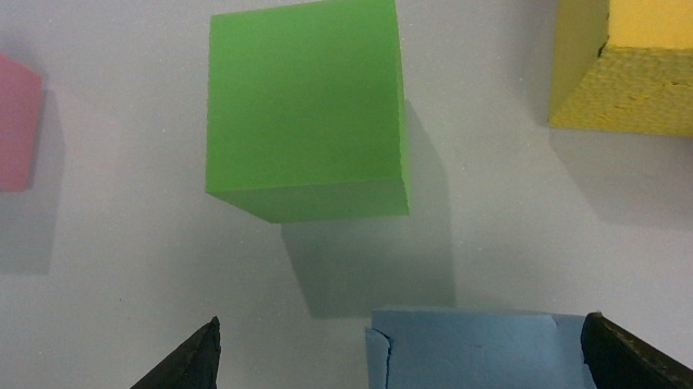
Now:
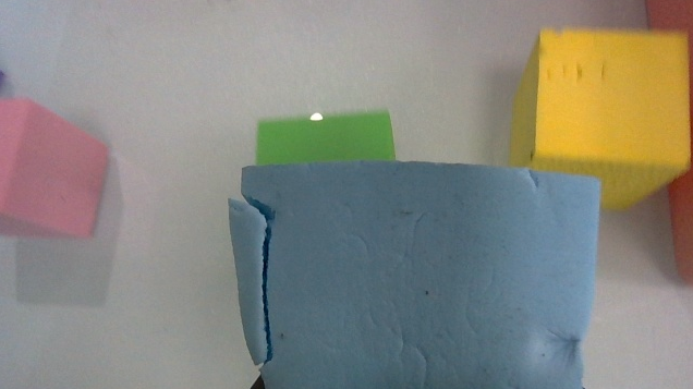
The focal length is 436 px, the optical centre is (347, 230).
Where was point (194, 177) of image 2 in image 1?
[149, 110]
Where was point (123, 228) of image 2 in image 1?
[66, 177]
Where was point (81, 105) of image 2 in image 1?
[5, 24]
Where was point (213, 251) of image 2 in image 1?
[175, 202]
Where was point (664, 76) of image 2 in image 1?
out of view
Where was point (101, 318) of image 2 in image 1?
[45, 288]
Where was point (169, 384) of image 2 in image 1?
[129, 365]
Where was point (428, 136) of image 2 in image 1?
[444, 48]
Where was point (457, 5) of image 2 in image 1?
out of view
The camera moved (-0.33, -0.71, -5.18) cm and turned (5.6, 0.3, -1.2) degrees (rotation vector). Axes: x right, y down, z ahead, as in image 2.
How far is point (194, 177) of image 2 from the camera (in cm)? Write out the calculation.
Same point in image 1: (149, 110)
Lens distortion: small
Without the rotation = (149, 110) rotated by (-5.6, -0.3, 1.2) degrees = (153, 151)
Shift in x = 153 − 194 = -41 px
Pixels from centre = 153 − 347 = -194 px
Depth = (focal length × move right − pixels from centre × move ahead) ÷ shift = (436 × (-0.33) − (-194) × (-5.18)) ÷ (-41) = (-143.88 − 1004.92) ÷ (-41) = -1148.8 ÷ (-41) = 28.0 cm
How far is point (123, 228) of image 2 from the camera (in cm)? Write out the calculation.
Same point in image 1: (66, 177)
Lens distortion: small
Without the rotation = (66, 177) rotated by (-5.6, -0.3, 1.2) degrees = (66, 214)
Shift in x = 66 − 123 = -57 px
Pixels from centre = 66 − 347 = -281 px
Depth = (focal length × move right − pixels from centre × move ahead) ÷ shift = (436 × (-0.33) − (-281) × (-5.18)) ÷ (-57) = (-143.88 − 1455.58) ÷ (-57) = -1599.46 ÷ (-57) = 28.1 cm
